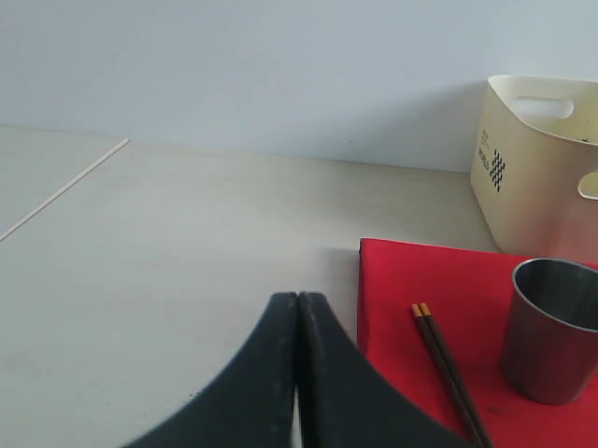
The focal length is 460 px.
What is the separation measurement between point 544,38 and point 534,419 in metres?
0.424

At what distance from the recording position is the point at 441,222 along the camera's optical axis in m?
0.520

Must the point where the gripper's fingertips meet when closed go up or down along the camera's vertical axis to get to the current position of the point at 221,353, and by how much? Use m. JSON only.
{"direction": "down", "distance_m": 0.081}

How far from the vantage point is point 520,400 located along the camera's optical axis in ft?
0.999

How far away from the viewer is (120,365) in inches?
13.14

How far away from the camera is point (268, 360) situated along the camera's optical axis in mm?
82

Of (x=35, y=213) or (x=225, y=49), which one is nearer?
(x=35, y=213)

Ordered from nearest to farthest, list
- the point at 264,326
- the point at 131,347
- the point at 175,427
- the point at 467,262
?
the point at 175,427 → the point at 264,326 → the point at 131,347 → the point at 467,262

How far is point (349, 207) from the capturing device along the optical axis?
53.8cm

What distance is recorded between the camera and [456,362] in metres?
0.330

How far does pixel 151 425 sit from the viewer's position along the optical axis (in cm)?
29.5

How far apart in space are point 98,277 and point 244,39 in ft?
1.108

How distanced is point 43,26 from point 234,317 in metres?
0.488

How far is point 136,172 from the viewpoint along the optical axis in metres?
0.590

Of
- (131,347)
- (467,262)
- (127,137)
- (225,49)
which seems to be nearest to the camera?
(131,347)

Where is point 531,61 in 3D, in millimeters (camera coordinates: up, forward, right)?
(167, 546, 275)

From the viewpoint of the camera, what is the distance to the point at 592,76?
0.546m

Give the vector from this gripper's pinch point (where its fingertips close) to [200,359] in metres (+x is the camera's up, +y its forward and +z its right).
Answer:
(-0.084, 0.221, -0.073)

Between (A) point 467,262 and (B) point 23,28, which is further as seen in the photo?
(B) point 23,28

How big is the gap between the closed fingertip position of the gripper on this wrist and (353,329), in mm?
266

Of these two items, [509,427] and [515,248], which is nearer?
[509,427]

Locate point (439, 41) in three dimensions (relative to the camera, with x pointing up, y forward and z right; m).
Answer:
(0.191, 0.548, 0.168)

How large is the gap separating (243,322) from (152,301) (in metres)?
0.081

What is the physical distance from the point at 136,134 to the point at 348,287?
42.2 cm

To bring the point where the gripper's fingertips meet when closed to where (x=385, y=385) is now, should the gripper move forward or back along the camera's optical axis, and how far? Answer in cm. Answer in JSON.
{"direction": "back", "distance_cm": 4.3}

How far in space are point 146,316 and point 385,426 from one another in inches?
13.59

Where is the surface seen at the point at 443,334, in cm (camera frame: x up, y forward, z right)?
(-10.0, 35.2, 11.1)
